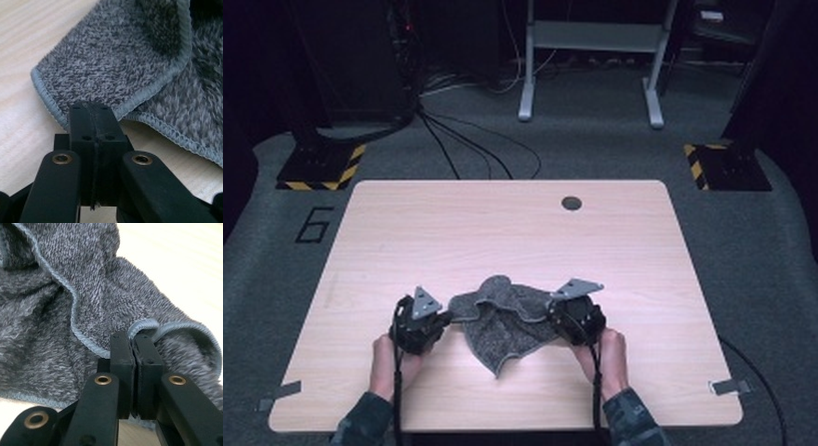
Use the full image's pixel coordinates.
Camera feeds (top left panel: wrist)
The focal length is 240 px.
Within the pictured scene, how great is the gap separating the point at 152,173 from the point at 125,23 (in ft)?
0.326

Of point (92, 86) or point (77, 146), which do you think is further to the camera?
point (92, 86)

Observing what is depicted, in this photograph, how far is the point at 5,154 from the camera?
12.6 cm

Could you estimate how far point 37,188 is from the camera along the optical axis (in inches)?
2.27

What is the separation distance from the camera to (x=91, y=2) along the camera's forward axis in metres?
0.192

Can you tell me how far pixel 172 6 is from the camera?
4.03 inches

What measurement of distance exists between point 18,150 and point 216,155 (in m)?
0.097

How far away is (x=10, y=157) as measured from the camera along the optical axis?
125 millimetres

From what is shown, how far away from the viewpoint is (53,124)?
13.7 centimetres

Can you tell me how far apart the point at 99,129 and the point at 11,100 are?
83 millimetres

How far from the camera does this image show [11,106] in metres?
0.140

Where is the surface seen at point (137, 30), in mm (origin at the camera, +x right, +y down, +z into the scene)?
(14, -45, 136)

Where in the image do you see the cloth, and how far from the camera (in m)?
(93, 72), 0.127 m

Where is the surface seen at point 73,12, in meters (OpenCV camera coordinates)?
(-0.030, -0.078, 0.185)

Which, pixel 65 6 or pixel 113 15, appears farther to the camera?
pixel 65 6

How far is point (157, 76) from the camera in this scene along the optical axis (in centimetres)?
11.2

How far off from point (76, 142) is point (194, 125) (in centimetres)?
5.8
